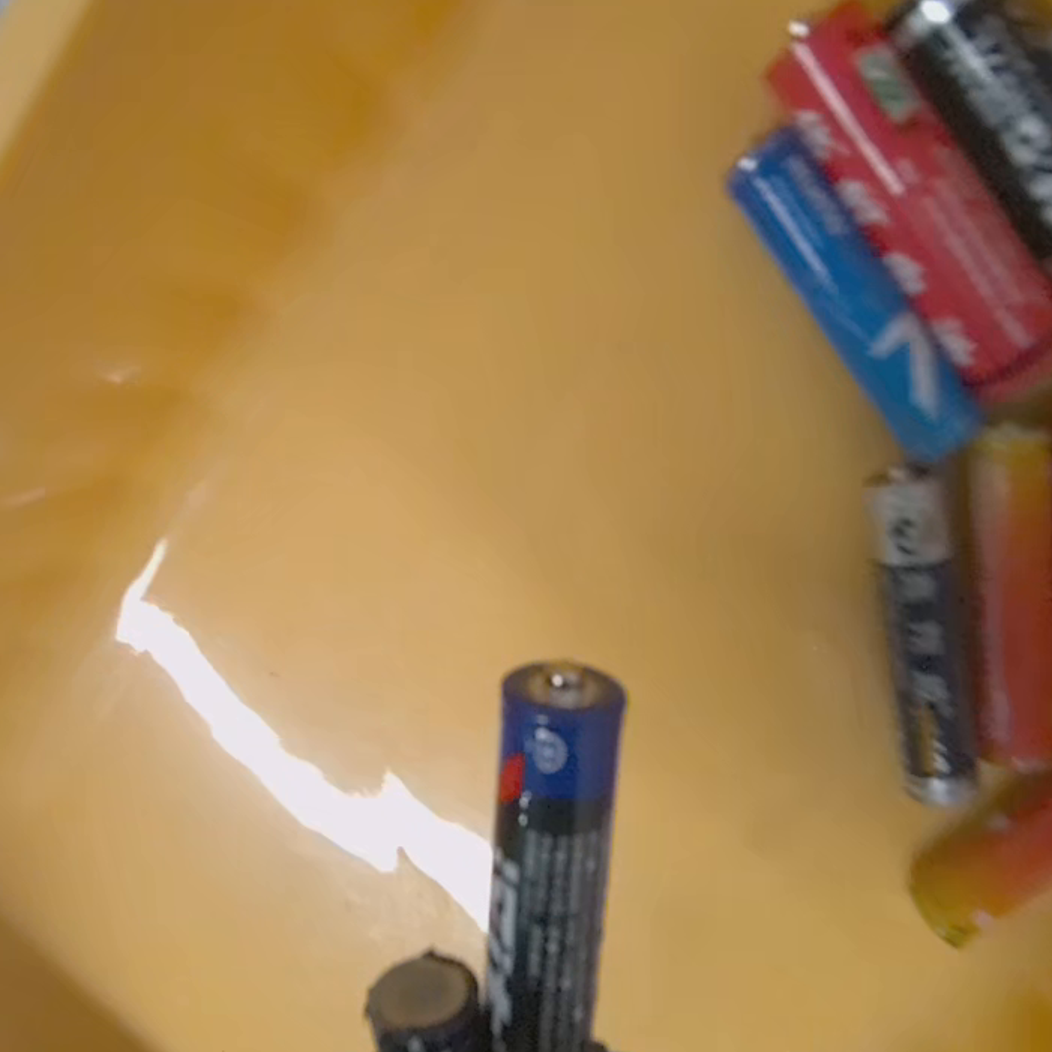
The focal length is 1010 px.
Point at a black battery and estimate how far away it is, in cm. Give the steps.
Location: (560, 695)
Endpoints: (488, 916), (602, 924)
Size in pixels = sqrt((602 - 488)^2 + (924 - 916)^2) = 114 px
Actual size ≈ 1.1 cm
Distance = focal length * actual size / size in pixels = 1010 * 1.1 / 114 = 9.7 cm
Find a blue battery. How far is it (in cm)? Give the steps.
Location: (781, 189)
Endpoints: (754, 149), (954, 452)
Size in pixels = sqrt((954 - 754)^2 + (452 - 149)^2) = 363 px
Actual size ≈ 4.5 cm
Distance = focal length * actual size / size in pixels = 1010 * 4.5 / 363 = 12.5 cm
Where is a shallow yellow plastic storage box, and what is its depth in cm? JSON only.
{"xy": [330, 383], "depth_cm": 15.3}
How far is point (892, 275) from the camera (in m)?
0.130
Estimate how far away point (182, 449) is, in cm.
15.8
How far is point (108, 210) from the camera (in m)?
0.108
